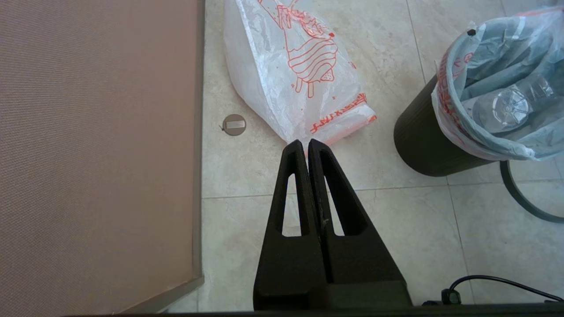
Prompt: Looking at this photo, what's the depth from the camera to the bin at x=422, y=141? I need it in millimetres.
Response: 618 millimetres.

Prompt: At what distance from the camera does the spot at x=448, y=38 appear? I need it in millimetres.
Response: 870 millimetres.

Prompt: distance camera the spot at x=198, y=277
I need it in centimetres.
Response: 58.1 centimetres.

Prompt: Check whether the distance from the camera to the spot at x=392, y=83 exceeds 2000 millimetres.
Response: No.

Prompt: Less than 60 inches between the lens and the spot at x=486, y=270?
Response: Yes.

